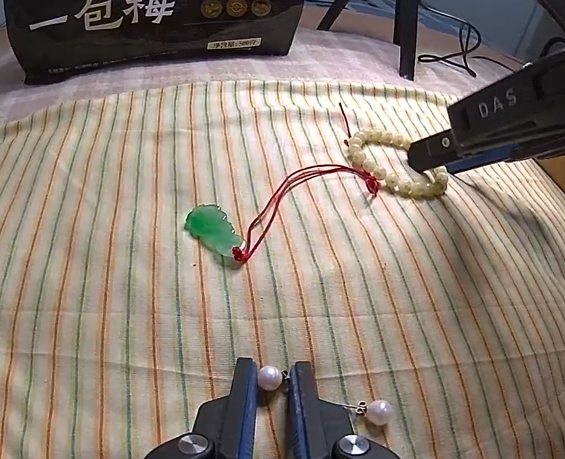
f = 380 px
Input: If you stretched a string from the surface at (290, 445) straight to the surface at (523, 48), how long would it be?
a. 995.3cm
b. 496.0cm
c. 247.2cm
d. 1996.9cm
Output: c
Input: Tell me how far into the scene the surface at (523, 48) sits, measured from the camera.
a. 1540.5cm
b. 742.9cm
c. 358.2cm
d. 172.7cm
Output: d
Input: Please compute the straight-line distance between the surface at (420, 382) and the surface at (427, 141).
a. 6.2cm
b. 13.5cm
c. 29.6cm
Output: b
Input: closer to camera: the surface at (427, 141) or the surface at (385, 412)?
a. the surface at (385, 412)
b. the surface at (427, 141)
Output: a
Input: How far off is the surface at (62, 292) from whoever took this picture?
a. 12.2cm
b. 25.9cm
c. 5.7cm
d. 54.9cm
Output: a
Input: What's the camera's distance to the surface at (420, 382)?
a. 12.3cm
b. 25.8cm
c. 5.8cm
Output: a
